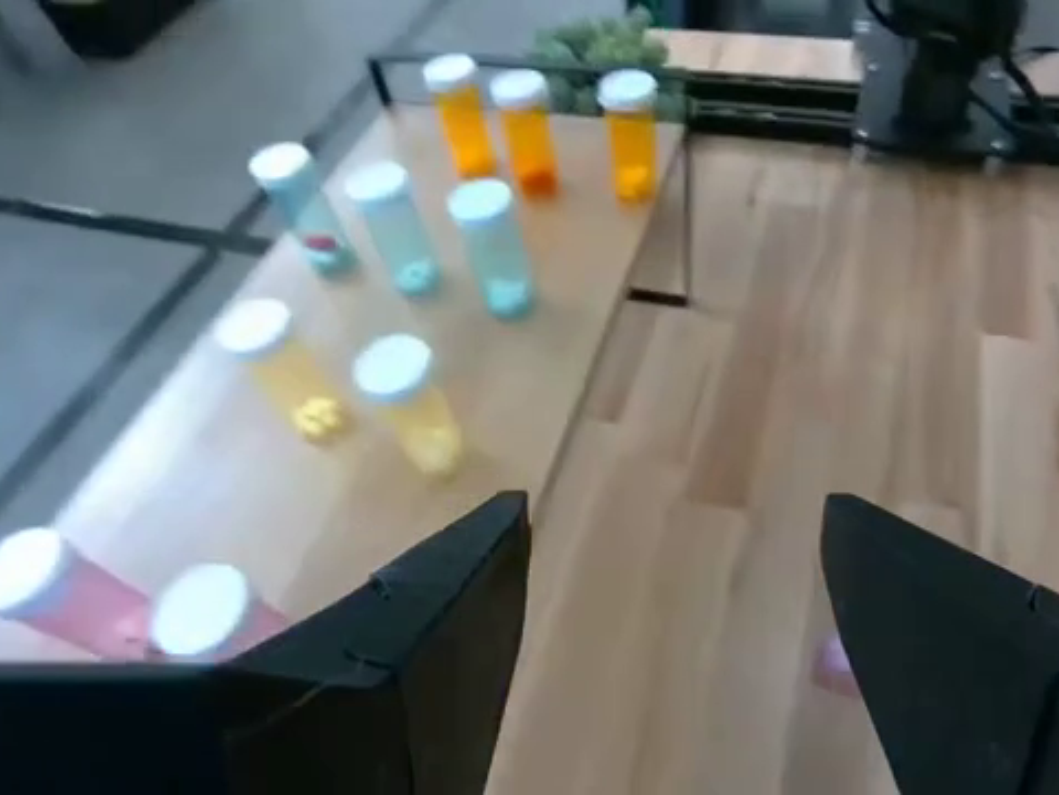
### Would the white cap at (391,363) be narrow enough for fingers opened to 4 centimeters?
yes

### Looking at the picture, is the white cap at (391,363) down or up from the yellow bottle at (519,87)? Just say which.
down

